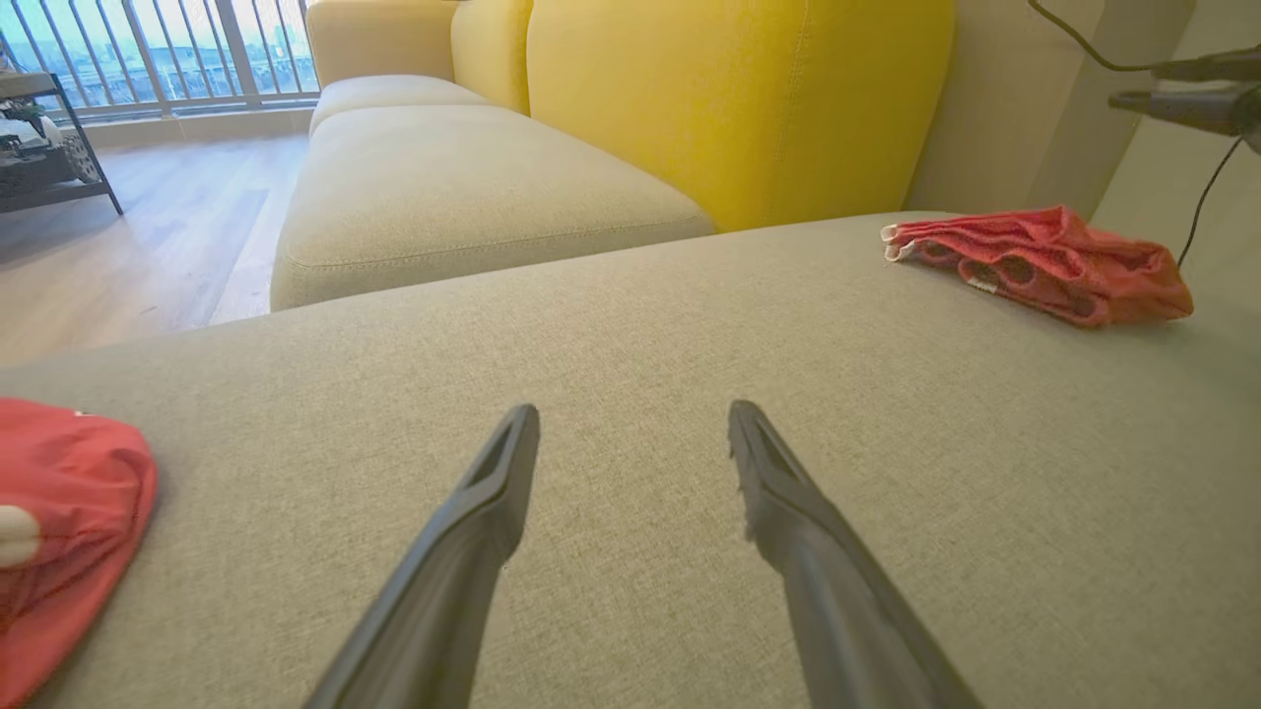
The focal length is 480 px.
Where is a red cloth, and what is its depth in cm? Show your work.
Location: (1100, 279)
Edge pixels: (1026, 303), (1060, 206)
Apparent span = √((1060 - 1026)² + (303 - 206)²) = 103 px
True span ≈ 6.8 cm
Distance from the camera = focal length · true span / apparent span = 480 · 6.8 / 103 = 31.7 cm
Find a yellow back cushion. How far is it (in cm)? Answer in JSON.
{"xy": [760, 96], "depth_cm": 61.9}
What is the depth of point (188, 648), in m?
0.14
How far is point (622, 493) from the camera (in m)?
0.19
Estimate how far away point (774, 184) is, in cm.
65.9
